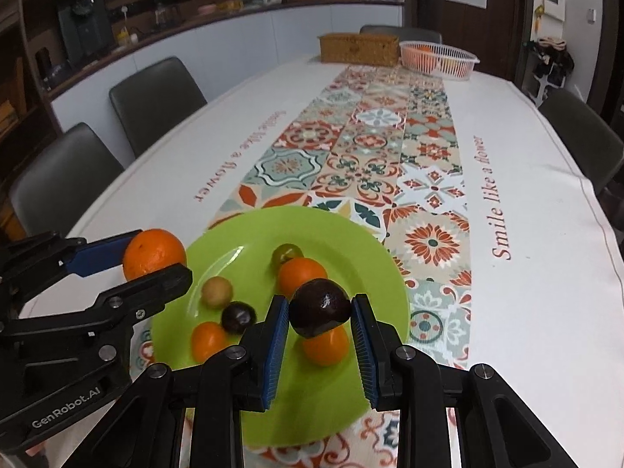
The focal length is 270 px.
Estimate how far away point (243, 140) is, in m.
0.43
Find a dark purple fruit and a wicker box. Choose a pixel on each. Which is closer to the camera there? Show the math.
Dark purple fruit: pixel (319, 306), depth: about 11.3 cm
Wicker box: pixel (338, 47), depth: about 72.1 cm
Depths: 11.3 < 72.1
Closer: dark purple fruit
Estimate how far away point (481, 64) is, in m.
1.55
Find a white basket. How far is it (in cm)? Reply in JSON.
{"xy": [445, 61], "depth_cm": 60.5}
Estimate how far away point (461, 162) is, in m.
0.35
